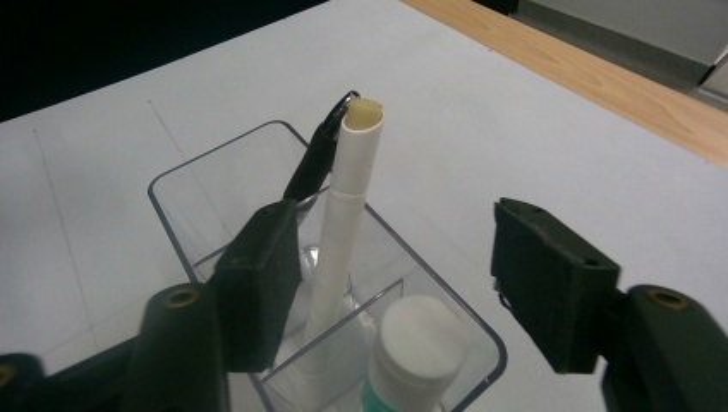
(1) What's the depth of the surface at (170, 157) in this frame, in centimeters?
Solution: 29.9 cm
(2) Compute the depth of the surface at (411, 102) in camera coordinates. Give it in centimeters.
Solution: 32.4 cm
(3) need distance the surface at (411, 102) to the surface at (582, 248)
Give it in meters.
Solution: 0.269 m
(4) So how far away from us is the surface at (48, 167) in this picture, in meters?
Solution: 0.297 m
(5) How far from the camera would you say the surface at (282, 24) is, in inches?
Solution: 16.4 in
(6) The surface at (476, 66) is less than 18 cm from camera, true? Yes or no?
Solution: no
